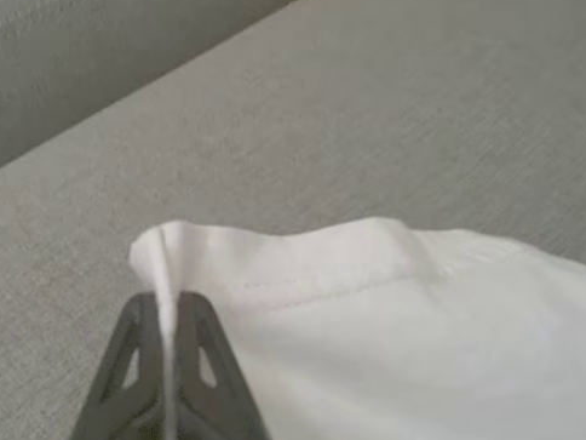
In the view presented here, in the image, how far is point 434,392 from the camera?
15.5 cm

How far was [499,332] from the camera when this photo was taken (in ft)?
0.55

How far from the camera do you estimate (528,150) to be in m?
0.24

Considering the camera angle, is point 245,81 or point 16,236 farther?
point 245,81

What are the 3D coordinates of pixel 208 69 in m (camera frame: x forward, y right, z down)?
(0.275, -0.039, -0.069)

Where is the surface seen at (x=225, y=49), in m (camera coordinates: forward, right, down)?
(0.287, -0.032, -0.081)

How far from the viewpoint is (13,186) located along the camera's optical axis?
0.22 meters

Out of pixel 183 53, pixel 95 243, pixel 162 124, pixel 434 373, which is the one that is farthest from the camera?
pixel 183 53

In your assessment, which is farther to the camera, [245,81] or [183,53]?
[183,53]

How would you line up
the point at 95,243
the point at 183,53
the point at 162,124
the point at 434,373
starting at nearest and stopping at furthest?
the point at 434,373 → the point at 95,243 → the point at 162,124 → the point at 183,53

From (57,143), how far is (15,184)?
0.03 meters

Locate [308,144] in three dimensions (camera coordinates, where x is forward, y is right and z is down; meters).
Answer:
(0.235, 0.005, -0.028)

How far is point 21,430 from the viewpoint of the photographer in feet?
0.49

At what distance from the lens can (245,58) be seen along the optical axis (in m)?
0.28

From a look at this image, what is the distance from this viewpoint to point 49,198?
214 millimetres

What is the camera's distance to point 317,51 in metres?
0.28

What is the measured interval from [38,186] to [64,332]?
74mm

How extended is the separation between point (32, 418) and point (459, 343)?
11.7 centimetres

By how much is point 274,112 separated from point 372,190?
5.7 centimetres

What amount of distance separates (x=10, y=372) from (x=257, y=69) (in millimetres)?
171

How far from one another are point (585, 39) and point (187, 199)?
7.67 inches

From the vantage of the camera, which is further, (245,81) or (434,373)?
(245,81)

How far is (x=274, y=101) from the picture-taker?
0.837 feet
